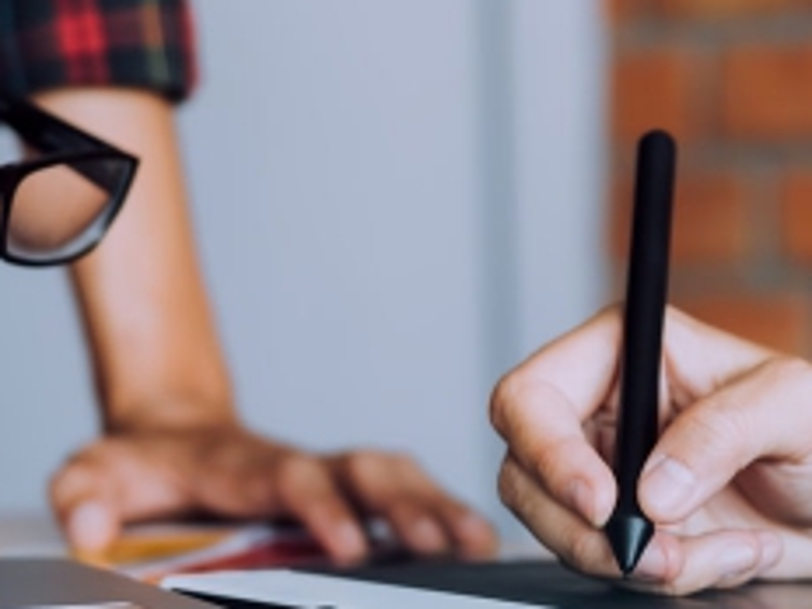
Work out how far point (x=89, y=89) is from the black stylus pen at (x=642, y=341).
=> 1.9ft
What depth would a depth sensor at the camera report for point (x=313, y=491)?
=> 4.3ft
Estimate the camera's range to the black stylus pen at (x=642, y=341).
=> 3.4ft
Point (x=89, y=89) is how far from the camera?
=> 5.1ft
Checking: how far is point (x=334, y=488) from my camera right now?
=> 4.3ft
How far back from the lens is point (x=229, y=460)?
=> 4.5ft
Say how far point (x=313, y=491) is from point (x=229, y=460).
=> 0.3ft
